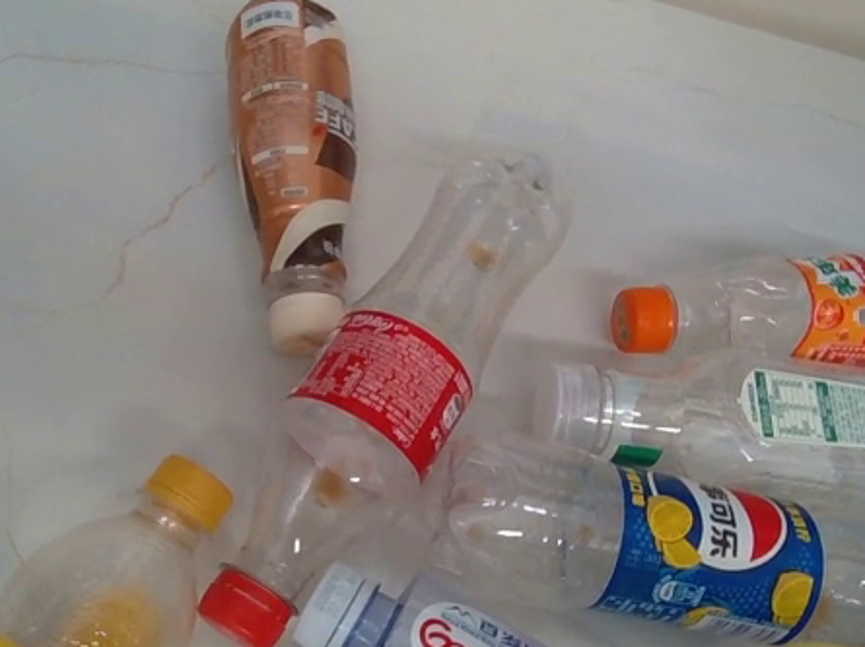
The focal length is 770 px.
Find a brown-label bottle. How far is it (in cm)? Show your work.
Location: (292, 119)
Endpoints: (242, 178), (354, 166)
Size in pixels = √((354 − 242)² + (178 − 166)²) = 113 px
Real size ≈ 5.0 cm
Distance from the camera = focal length × real size / size in pixels = 770 × 5.0 / 113 = 34.1 cm
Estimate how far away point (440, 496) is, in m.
0.287
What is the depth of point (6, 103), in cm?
37.9
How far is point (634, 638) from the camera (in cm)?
31.2
